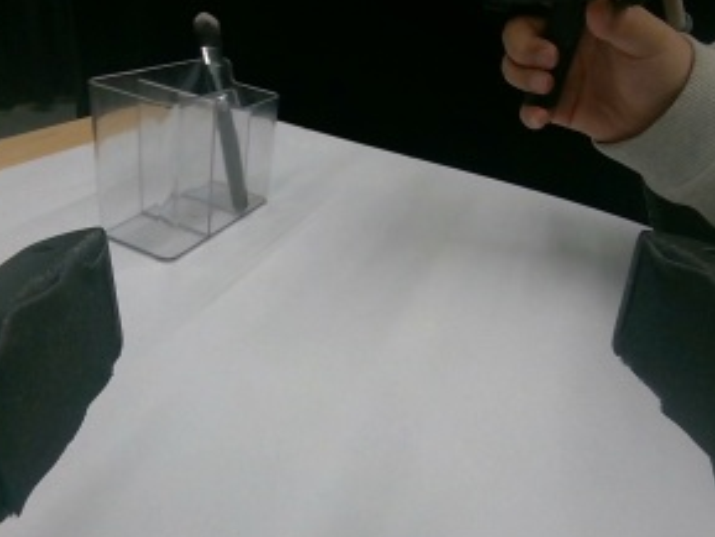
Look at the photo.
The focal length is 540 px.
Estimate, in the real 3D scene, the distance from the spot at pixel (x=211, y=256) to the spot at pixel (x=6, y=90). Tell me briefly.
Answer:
Close to 2696 mm.
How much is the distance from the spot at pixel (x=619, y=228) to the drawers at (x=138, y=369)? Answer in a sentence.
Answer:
No drawers in view, so I can't say.
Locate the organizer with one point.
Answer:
(x=179, y=157)
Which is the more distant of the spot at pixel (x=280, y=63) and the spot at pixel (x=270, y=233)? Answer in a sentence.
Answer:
The spot at pixel (x=280, y=63) is the more distant one.
